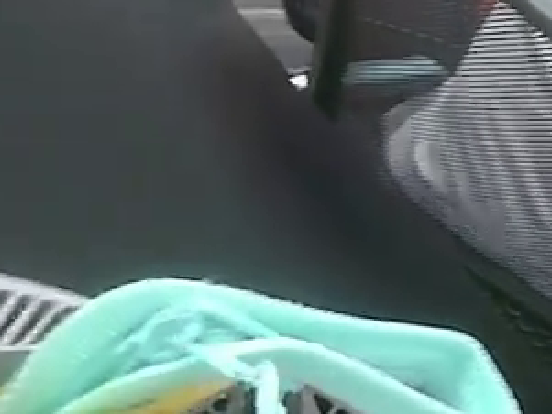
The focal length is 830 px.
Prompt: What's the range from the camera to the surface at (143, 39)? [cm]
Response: approx. 61.2 cm

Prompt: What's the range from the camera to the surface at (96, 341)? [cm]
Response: approx. 15.0 cm

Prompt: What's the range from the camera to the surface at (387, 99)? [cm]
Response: approx. 68.5 cm

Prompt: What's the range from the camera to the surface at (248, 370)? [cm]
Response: approx. 14.3 cm

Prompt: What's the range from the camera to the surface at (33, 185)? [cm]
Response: approx. 47.7 cm

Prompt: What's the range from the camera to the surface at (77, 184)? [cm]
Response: approx. 48.9 cm

